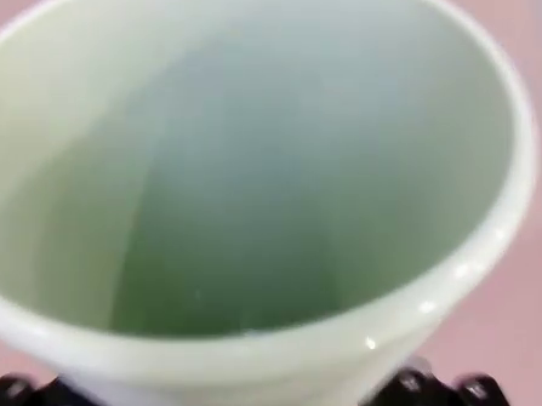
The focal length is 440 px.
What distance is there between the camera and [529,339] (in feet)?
1.266

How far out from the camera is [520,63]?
0.390 m

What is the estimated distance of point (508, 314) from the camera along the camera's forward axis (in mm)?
385

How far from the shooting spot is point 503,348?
1.261 ft

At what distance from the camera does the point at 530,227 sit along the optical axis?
38.6cm

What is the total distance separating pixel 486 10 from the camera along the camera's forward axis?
389 mm

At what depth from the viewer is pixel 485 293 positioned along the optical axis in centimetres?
38.3
